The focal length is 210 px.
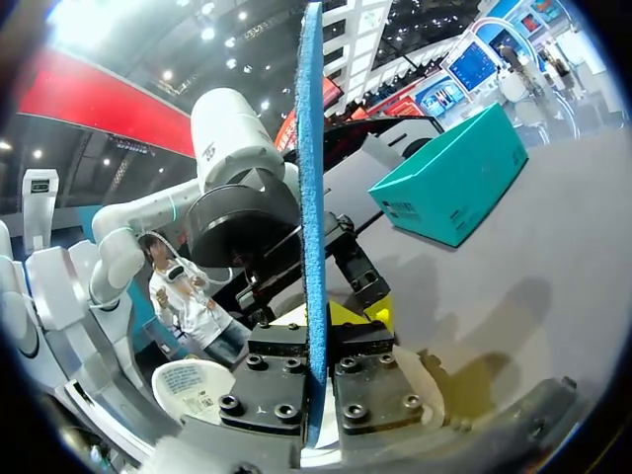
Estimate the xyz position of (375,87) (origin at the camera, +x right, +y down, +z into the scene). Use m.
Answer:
(1.984, -5.062, 6.143)

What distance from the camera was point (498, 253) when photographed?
0.200m

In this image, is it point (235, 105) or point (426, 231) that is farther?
point (426, 231)

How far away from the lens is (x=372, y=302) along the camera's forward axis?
0.135 meters

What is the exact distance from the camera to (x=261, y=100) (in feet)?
18.161

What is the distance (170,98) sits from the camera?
144.64 inches

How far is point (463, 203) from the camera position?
28.1 centimetres

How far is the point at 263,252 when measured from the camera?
171 millimetres

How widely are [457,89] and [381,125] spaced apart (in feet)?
18.258

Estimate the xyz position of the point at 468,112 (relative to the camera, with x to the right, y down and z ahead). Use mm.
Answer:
(4553, -3564, 4513)

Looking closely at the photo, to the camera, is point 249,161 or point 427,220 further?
point 427,220

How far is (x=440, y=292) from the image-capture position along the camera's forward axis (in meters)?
0.239

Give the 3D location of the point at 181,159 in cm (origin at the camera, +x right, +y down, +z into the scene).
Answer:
(-396.7, -194.6, 478.2)

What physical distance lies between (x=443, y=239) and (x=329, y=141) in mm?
2499

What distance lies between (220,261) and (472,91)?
7696 millimetres

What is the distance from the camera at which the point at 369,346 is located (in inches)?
2.83

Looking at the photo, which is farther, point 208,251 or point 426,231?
point 426,231

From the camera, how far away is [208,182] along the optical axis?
188 millimetres

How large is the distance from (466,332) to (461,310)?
0.035 meters

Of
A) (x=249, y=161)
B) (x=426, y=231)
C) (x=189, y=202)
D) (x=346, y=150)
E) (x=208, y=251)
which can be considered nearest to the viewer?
(x=208, y=251)

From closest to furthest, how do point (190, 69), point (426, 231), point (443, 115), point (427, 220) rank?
point (427, 220)
point (426, 231)
point (190, 69)
point (443, 115)

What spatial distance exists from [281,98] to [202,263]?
287.84 inches

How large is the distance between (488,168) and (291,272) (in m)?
0.363
